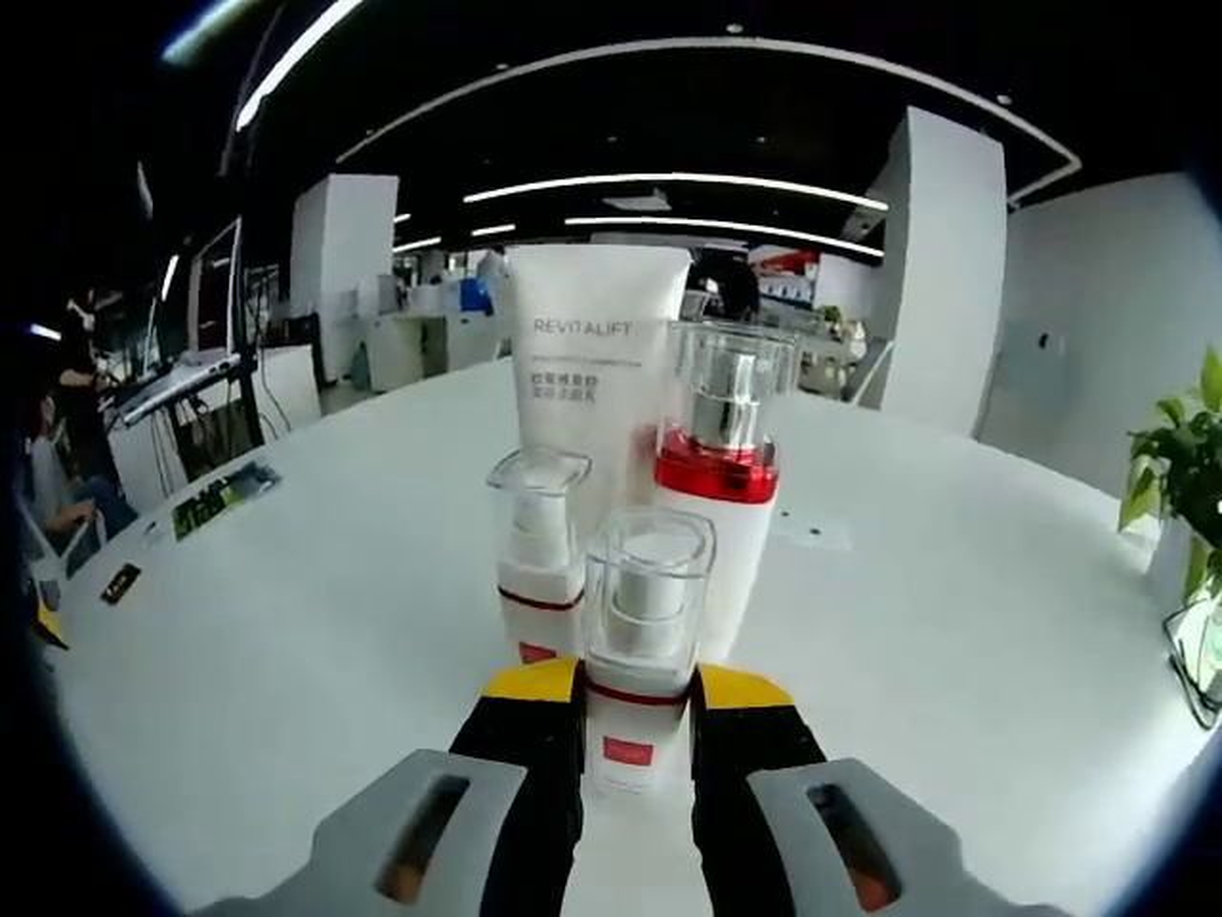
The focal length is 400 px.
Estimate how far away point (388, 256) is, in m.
3.41
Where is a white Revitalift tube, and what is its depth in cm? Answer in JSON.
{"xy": [592, 306], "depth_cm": 11.5}
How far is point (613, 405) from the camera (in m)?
0.12
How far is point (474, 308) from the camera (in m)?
2.49
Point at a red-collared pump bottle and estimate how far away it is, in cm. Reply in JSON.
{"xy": [732, 371], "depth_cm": 10.9}
